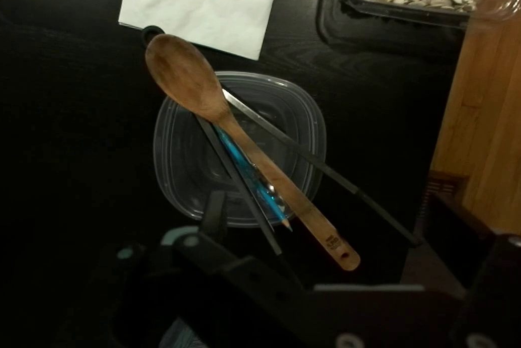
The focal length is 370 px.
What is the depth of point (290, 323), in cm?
7.4
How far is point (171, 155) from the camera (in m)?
0.380
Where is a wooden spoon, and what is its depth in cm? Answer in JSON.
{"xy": [179, 67], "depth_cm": 32.8}
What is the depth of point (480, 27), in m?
1.118
